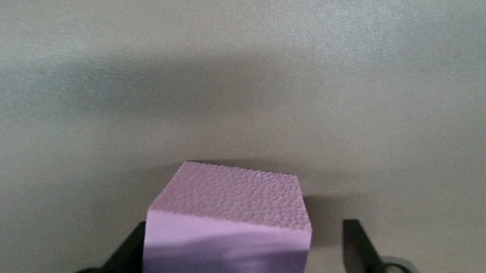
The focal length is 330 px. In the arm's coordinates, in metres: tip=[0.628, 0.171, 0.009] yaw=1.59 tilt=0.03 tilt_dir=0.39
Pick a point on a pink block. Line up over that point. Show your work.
Pink block: at (228, 241)
Where the gripper would land: (250, 225)
Error right in the picture ≈ -0.006 m
Error up in the picture ≈ 0.018 m (measured in the arm's xy plane; from this camera angle, the point appears below the landing spot)
Picture right, in the arm's axes = (cos(yaw), sin(yaw)) = (cos(1.59), sin(1.59)) = (-0.019, 1.000)
Picture up, in the arm's axes = (-sin(yaw), cos(yaw)) = (-1.000, -0.019)
Move = error right × picture right + error up × picture up = -0.006 × (-0.019, 1.000) + 0.018 × (-1.000, -0.019) = (-0.018, -0.006) m
New position = tip + move = (0.628, 0.171) + (-0.018, -0.006) = (0.610, 0.165) m
Length of the move = √((-0.018)² + (-0.006)²) = 0.019 m
Lined up before the move (within 0.02 m)? 0.019 < 0.02, so yes
